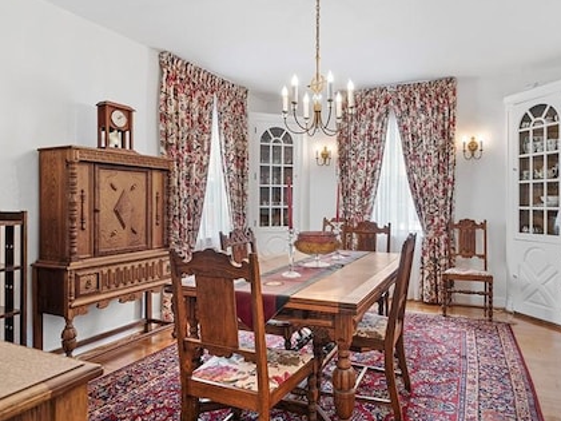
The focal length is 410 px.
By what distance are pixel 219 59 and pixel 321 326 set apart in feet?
11.1

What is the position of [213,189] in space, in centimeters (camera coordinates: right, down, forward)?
(-81, -26, 506)

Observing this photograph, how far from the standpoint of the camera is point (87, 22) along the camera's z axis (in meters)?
3.54

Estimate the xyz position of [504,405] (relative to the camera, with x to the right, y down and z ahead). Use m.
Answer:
(1.35, 1.17, 2.38)

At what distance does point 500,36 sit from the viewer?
3475 millimetres

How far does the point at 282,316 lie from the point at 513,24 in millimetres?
3090

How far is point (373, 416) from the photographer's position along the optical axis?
7.61 feet

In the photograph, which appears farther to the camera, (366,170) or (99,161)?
(366,170)

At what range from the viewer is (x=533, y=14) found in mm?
3029

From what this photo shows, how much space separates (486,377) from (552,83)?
292cm

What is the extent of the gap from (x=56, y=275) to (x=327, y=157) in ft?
11.7

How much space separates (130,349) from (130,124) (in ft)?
6.23

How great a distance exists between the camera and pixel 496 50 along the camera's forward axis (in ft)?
12.4

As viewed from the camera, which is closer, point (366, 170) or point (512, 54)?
point (512, 54)

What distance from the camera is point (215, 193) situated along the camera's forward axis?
509 centimetres

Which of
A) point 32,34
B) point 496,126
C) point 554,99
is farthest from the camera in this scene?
point 496,126

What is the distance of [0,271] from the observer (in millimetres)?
2725

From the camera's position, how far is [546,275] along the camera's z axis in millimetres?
3923

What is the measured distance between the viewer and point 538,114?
4.04 meters

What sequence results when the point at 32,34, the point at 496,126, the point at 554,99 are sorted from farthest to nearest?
the point at 496,126
the point at 554,99
the point at 32,34

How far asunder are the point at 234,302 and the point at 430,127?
3989mm

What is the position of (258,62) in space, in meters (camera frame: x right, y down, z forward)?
(-0.23, -1.60, 4.40)

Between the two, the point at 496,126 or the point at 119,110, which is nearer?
the point at 119,110
